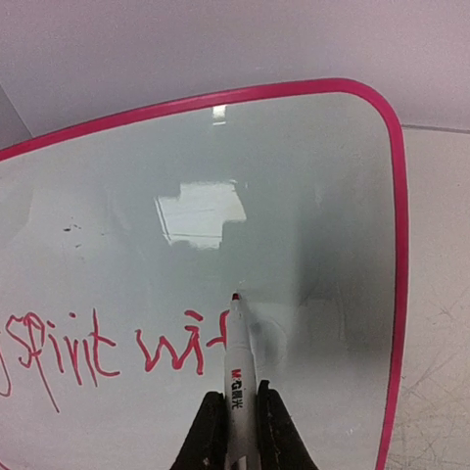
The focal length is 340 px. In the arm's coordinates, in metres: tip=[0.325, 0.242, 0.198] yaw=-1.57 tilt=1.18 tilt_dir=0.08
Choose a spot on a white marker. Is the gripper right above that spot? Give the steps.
White marker: pixel (241, 387)
Where the gripper would land: (293, 448)
Offset right in the picture ≈ 0.000 m
Offset up in the picture ≈ 0.004 m
Picture right, in the arm's axes = (cos(yaw), sin(yaw)) = (cos(-1.57), sin(-1.57)) = (0.001, -1.000)
Picture up, in the arm's axes = (-sin(yaw), cos(yaw)) = (1.000, 0.001)
Move = offset right · picture right + offset up · picture up = 0.000 · (0.001, -1.000) + 0.004 · (1.000, 0.001) = (0.004, 0.000) m
Target = tip + move = (0.325, 0.242) + (0.004, 0.000) = (0.329, 0.242) m
Distance to move = √(0.004² + 0.000²) = 0.004 m
Lined up (within 0.02 m)? 0.004 < 0.02, so yes
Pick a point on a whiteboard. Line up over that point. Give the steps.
Whiteboard: pixel (95, 244)
Where the gripper would land: (293, 448)
Offset right in the picture ≈ -0.073 m
Offset up in the picture ≈ 0.074 m
Picture right, in the arm's axes = (cos(yaw), sin(yaw)) = (cos(-1.57), sin(-1.57)) = (0.001, -1.000)
Picture up, in the arm's axes = (-sin(yaw), cos(yaw)) = (1.000, 0.001)
Move = offset right · picture right + offset up · picture up = -0.073 · (0.001, -1.000) + 0.074 · (1.000, 0.001) = (0.074, 0.073) m
Target = tip + move = (0.325, 0.242) + (0.074, 0.073) = (0.399, 0.315) m
Distance to move = √(0.074² + 0.073²) = 0.104 m
Lined up already (within 0.02 m)? 0.104 ≥ 0.02, so no
